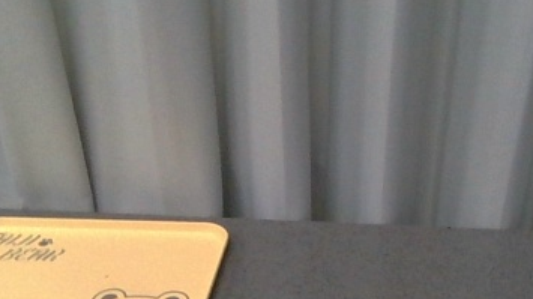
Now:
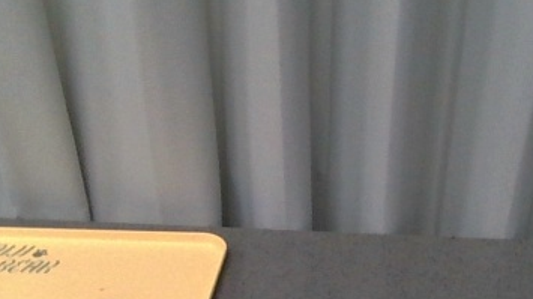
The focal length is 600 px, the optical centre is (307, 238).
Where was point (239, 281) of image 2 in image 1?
[240, 269]
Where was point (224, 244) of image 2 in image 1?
[225, 233]
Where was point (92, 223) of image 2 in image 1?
[96, 213]
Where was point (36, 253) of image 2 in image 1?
[42, 242]
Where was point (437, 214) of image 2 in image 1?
[434, 205]
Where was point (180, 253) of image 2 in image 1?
[183, 242]
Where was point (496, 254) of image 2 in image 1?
[491, 243]
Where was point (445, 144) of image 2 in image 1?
[441, 137]
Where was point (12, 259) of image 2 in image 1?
[19, 247]
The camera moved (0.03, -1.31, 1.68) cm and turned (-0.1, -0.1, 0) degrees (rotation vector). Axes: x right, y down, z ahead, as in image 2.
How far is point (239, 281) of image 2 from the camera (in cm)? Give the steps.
Match in image 1: (240, 269)
Lens distortion: small
Corrected for the turn = (240, 269) rotated by (0.1, 0.1, 0) degrees = (241, 268)
Parallax in y = 268 - 281 = -13 px
Pixels from centre = 268 - 238 = 30 px
Depth = (focal length × move down - pixels from centre × move ahead) / parallax = (600 × (-1.31) - 30 × 1.68) / (-13) = (-786 - 50.4) / (-13) = -836.4 / (-13) = 64.3 cm
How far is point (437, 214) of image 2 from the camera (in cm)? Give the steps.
Match in image 1: (434, 205)
Lens distortion: small
Corrected for the turn = (434, 205) rotated by (0.1, 0.1, 0) degrees = (435, 204)
Parallax in y = 204 - 214 = -10 px
Pixels from centre = 204 - 238 = -34 px
Depth = (focal length × move down - pixels from centre × move ahead) / parallax = (600 × (-1.31) - (-34) × 1.68) / (-10) = (-786 - (-57.12)) / (-10) = -728.88 / (-10) = 72.9 cm
